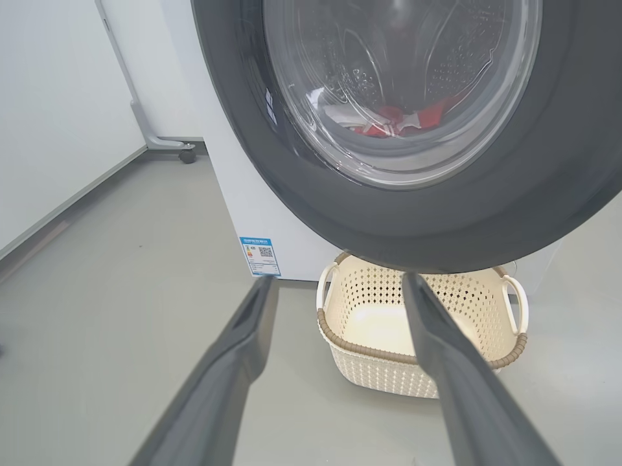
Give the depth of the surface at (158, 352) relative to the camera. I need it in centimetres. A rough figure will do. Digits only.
60
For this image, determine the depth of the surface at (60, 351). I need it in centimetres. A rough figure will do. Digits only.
62
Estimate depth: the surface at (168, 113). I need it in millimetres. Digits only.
1214
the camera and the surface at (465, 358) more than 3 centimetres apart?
yes
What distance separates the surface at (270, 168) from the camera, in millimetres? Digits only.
469
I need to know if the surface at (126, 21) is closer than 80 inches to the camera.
yes
